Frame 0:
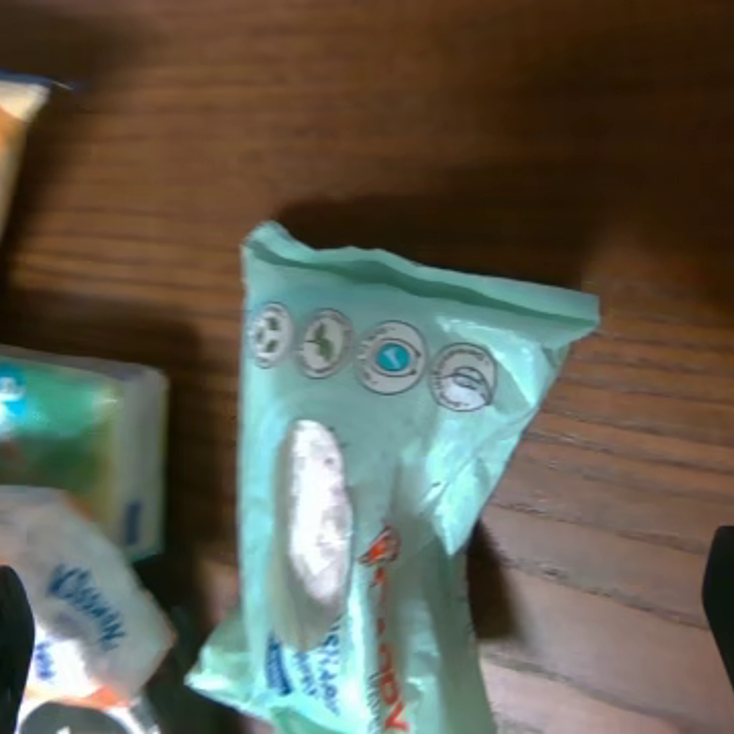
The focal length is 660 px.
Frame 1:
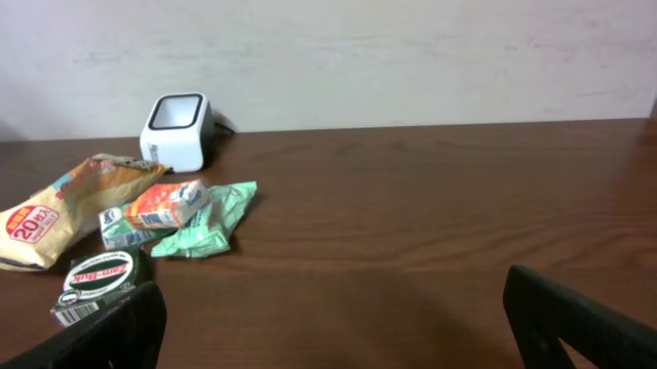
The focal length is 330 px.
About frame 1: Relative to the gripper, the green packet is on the left.
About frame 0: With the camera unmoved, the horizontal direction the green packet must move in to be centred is right.
